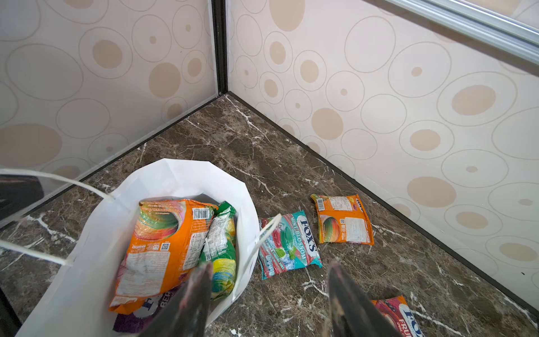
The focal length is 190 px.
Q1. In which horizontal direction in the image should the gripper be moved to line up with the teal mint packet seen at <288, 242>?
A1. right

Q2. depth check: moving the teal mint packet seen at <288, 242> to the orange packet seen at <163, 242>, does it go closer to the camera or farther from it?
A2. closer

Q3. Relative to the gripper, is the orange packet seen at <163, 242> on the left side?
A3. yes

